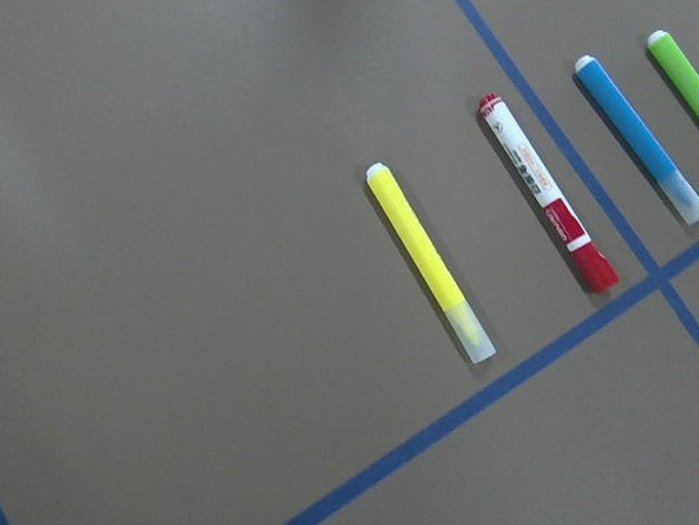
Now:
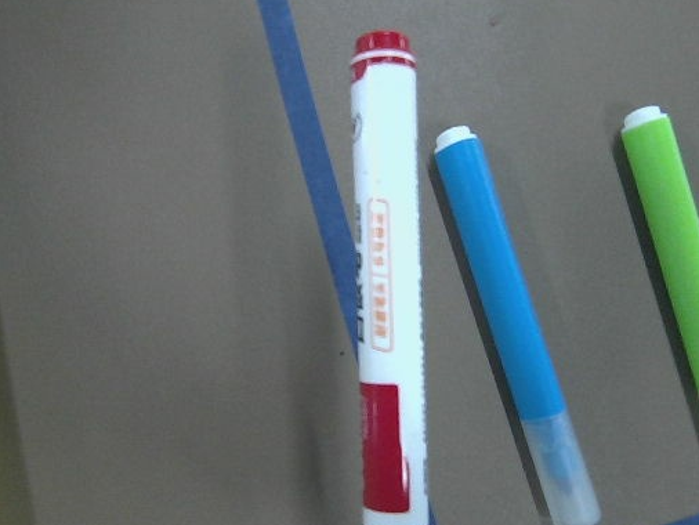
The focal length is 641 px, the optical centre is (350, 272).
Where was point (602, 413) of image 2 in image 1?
[690, 172]
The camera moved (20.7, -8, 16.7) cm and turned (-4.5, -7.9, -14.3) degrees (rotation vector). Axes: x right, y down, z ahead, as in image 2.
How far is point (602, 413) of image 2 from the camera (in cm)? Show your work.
Match in image 1: (690, 172)
Lens distortion: small
With the camera's turn undone = (690, 172) rotated by (4.5, 7.9, 14.3) degrees = (840, 217)
Parallax in x = 840 - 602 = 238 px
Pixels from centre = 840 - 350 = 490 px
Depth = (focal length * move right - pixels from centre * move ahead) / parallax = (641 * 20.7 - 490 * 16.7) / 238 = (13268.7 - 8183) / 238 = 5085.7 / 238 = 21.4 cm
